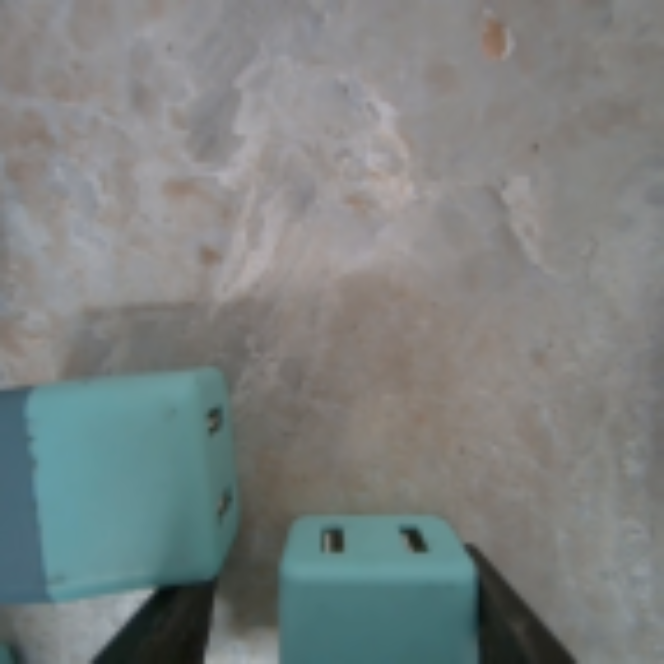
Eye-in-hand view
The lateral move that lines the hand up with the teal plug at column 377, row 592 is 0.4in to the right.
